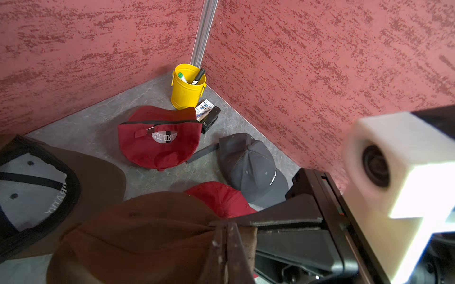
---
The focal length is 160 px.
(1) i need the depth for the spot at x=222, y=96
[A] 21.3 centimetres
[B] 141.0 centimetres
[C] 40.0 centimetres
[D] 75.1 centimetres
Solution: D
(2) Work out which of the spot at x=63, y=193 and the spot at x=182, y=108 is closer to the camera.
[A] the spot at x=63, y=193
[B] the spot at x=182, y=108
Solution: A
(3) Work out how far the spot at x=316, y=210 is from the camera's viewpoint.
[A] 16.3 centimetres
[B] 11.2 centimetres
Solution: B
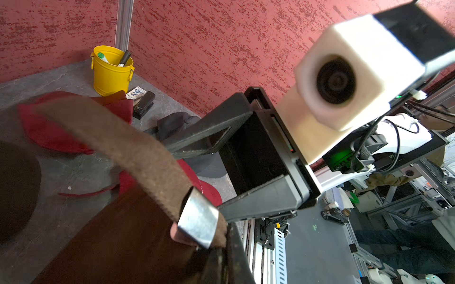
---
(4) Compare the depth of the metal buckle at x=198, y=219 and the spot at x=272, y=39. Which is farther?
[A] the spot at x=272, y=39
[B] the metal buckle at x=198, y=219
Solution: A
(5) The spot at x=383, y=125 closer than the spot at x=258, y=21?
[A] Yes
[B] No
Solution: A
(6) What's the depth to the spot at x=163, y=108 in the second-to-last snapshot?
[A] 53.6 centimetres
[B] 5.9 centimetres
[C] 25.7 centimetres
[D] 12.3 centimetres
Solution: A
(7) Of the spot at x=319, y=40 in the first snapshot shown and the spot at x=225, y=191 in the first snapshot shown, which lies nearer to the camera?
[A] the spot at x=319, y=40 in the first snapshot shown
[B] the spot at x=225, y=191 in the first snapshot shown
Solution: B
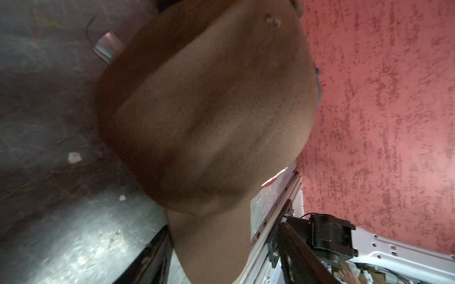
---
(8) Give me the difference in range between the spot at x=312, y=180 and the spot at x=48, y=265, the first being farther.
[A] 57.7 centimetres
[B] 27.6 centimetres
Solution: A
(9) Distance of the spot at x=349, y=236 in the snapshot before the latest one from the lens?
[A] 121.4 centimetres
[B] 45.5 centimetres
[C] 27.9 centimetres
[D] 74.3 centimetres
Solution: D
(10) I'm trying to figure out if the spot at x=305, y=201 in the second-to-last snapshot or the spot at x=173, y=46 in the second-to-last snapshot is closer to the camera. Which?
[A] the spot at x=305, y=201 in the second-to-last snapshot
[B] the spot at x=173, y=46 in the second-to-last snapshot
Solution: A
